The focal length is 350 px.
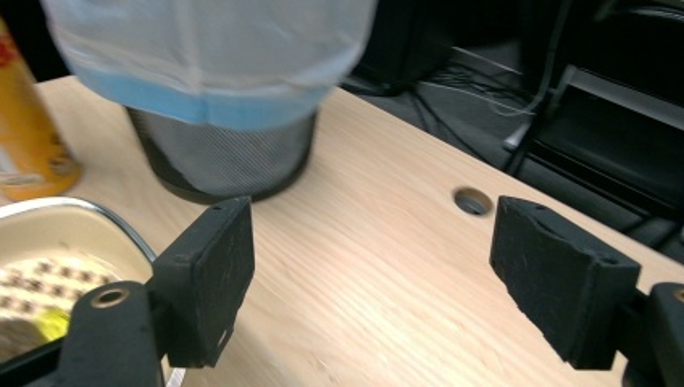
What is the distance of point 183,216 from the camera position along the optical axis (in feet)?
1.139

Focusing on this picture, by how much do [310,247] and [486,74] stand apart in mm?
2241

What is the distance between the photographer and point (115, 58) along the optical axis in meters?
0.250

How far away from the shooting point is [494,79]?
7.140ft

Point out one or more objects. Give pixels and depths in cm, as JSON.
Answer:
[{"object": "table", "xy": [368, 203], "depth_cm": 39.2}]

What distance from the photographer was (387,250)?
349 mm

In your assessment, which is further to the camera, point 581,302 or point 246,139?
point 246,139

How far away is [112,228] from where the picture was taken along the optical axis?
7.10 inches

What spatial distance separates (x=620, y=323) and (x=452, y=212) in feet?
1.129

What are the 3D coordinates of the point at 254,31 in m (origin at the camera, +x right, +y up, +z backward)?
(-0.057, 0.107, -0.228)

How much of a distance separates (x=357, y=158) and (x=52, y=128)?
316 millimetres

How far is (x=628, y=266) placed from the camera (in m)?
0.062

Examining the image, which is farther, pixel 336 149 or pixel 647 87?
pixel 647 87

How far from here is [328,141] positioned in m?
0.467

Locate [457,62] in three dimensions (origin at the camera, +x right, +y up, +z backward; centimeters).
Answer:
(76.2, 86.4, -227.3)

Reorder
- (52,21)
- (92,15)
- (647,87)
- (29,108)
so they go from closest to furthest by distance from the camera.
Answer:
(92,15), (52,21), (29,108), (647,87)

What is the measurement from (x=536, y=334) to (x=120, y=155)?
0.467m

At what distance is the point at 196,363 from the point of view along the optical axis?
6.7cm
